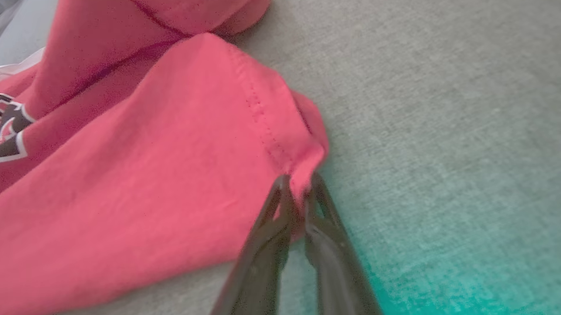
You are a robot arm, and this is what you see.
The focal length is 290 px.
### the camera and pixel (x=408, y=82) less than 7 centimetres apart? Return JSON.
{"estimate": false}

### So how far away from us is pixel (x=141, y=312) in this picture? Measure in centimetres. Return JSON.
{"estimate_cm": 10.0}

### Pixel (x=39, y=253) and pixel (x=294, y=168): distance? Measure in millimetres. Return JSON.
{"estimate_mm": 107}

